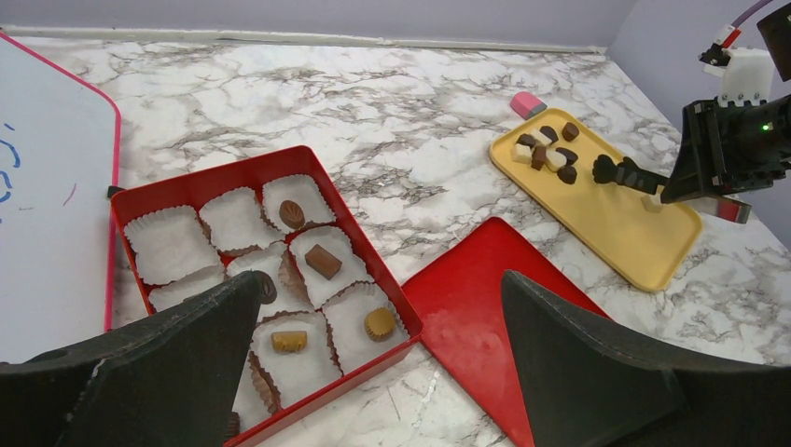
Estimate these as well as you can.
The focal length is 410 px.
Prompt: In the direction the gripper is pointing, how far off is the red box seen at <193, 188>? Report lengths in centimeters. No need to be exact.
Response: 22

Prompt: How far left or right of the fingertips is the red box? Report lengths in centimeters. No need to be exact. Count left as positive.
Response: +20

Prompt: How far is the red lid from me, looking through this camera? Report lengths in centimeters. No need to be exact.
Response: 46

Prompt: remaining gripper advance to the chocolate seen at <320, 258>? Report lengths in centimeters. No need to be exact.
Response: 17

